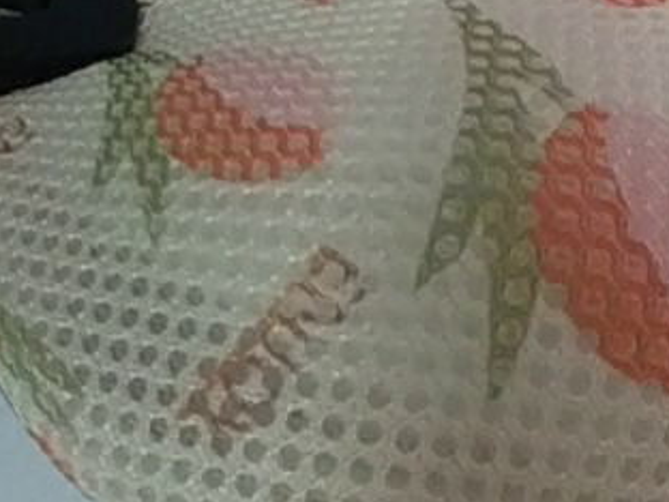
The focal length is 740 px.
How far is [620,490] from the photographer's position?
67mm

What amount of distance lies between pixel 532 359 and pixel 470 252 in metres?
0.013

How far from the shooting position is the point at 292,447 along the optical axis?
7.1 cm

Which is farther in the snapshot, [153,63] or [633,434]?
[153,63]

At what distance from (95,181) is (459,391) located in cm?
5.3

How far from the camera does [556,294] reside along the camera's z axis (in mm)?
73

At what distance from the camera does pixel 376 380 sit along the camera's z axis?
0.072 m

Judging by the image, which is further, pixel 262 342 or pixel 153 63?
pixel 153 63

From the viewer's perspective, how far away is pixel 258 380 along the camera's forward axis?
7.4cm

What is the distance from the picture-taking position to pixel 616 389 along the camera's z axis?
2.74 inches

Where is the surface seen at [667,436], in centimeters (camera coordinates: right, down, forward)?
(3.3, 1.8, 6.7)

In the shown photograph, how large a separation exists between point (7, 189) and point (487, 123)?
0.063m

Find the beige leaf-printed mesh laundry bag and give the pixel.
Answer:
(434, 157)

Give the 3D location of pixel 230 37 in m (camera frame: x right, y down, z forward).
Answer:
(-0.014, -0.030, 0.098)

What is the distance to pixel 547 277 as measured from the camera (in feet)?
0.242

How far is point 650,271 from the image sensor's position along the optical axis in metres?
0.072
